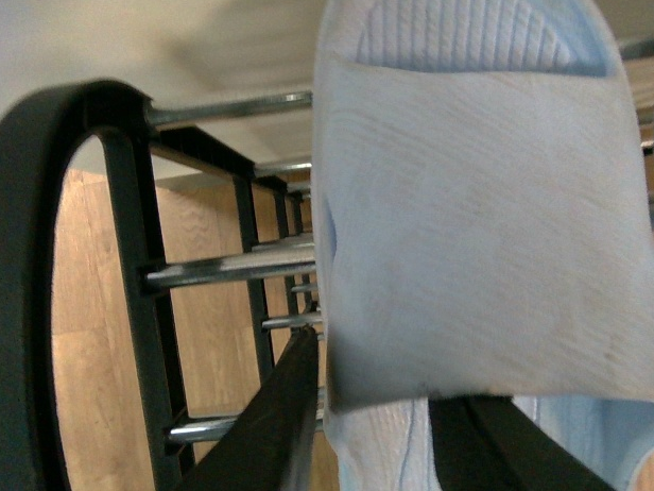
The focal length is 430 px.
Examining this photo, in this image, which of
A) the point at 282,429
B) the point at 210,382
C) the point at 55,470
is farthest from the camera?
the point at 210,382

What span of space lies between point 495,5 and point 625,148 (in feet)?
0.139

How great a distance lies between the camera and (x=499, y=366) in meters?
0.072

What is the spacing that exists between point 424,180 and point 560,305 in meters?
0.033

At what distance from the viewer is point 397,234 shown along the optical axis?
79 mm

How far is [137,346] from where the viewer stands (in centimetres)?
15.0

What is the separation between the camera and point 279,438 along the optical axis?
0.065 metres

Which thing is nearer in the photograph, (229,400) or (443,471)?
(443,471)

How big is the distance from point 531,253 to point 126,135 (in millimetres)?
128

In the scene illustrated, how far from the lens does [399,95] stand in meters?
0.085

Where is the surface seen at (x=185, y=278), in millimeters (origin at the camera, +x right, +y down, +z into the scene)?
(-50, 12, 151)

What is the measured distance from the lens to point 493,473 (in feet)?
0.206

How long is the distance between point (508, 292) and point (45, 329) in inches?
3.73

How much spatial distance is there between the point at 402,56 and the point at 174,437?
14.3 centimetres

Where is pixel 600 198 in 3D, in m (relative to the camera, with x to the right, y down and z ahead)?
(0.054, -0.009, 0.083)

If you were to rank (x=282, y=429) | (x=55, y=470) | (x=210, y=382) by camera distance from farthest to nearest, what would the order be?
(x=210, y=382)
(x=55, y=470)
(x=282, y=429)

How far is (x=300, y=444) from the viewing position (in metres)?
0.073

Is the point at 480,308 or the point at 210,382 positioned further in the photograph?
the point at 210,382

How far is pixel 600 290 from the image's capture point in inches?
3.04

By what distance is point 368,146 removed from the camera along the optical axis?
3.28 inches

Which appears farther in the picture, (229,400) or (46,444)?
(229,400)

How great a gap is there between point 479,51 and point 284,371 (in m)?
0.081

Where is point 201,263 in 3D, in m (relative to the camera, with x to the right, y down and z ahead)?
(-0.045, 0.006, 0.153)
